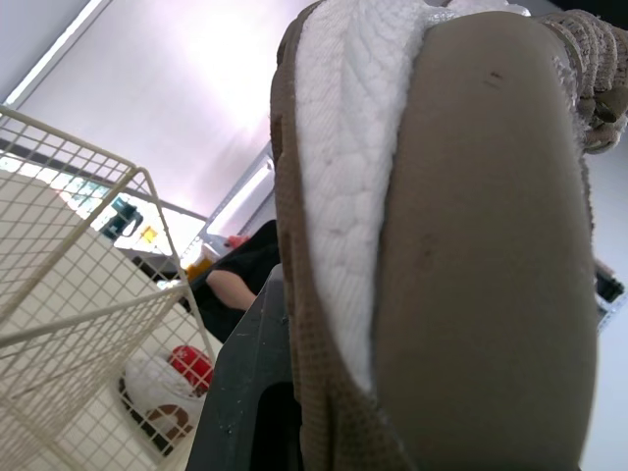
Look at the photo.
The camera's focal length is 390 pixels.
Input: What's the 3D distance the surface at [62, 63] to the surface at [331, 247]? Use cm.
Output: 112.0 centimetres
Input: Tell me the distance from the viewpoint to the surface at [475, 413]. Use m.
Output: 0.048 metres
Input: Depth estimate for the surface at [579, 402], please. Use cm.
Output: 4.8 centimetres
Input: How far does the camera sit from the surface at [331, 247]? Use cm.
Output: 5.4 centimetres
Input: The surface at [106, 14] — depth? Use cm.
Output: 91.8 centimetres
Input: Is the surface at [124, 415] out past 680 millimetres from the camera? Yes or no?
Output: no
